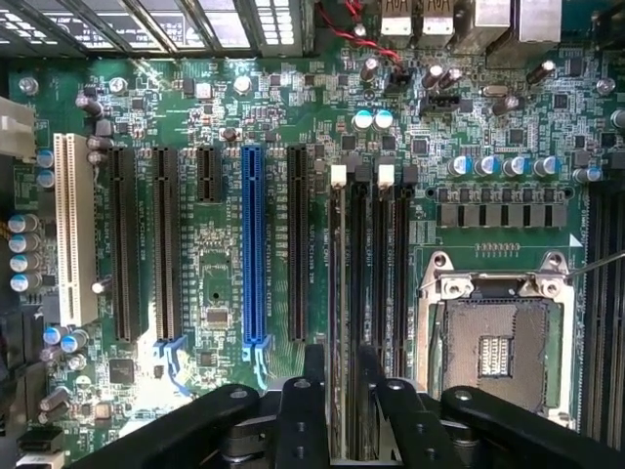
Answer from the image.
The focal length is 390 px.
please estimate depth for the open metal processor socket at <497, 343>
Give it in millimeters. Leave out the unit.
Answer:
184
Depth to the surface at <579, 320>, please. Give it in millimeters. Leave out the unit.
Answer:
185
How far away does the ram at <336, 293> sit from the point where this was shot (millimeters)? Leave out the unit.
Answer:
184
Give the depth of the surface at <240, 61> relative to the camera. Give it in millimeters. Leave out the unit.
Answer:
179
